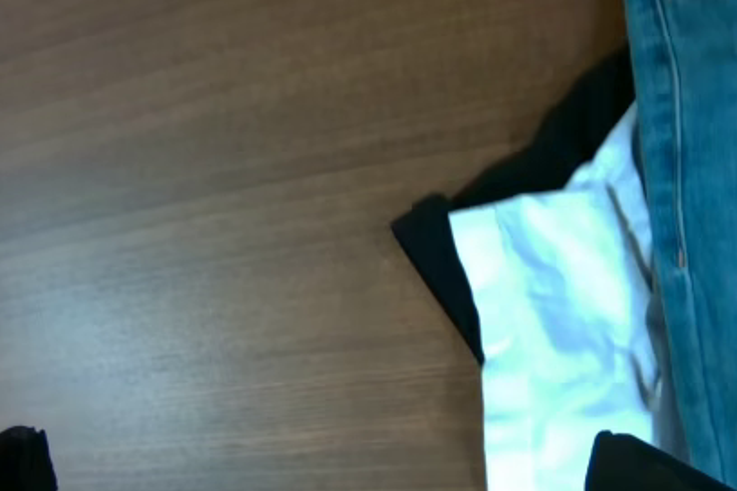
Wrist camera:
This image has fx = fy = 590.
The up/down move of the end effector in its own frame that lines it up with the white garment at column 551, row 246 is 4.5 centimetres down.
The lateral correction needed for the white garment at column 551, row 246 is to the right.
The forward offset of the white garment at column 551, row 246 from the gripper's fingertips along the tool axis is 18.0 centimetres.
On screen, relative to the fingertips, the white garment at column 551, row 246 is higher.
